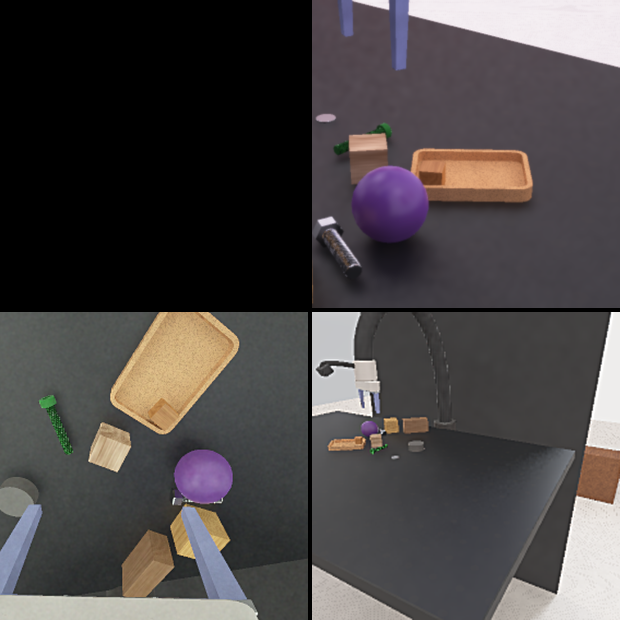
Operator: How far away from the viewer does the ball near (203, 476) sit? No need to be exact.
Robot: Estimated at 226 mm.
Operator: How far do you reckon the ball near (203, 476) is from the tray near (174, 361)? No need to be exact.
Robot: It comes to 109 mm.
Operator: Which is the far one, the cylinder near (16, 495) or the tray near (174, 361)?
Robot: Farther: the cylinder
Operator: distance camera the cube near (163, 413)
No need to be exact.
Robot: It's about 215 mm away.
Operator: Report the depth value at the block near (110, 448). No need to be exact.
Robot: The block near (110, 448) sits about 214 mm away.
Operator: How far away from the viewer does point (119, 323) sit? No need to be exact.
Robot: About 187 mm.
